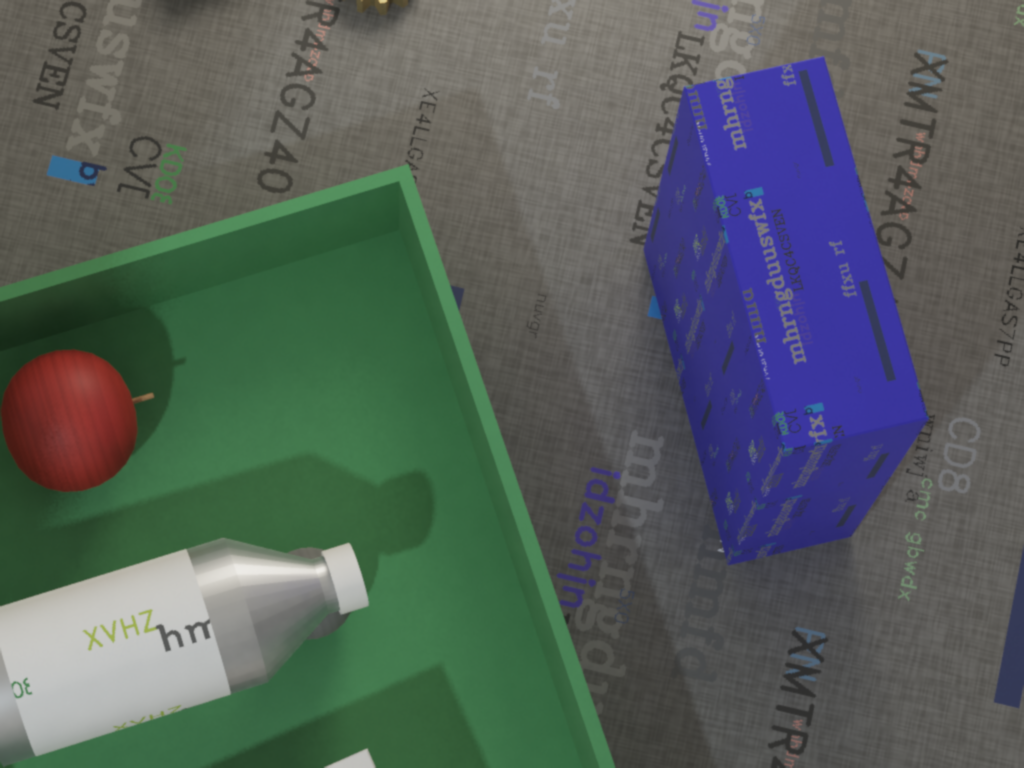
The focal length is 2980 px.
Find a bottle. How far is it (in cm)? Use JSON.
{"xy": [159, 638], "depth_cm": 130.9}
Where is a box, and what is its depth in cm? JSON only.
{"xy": [779, 311], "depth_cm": 123.1}
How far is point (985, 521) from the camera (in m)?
1.439
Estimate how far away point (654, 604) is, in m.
1.422
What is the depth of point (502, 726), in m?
1.401
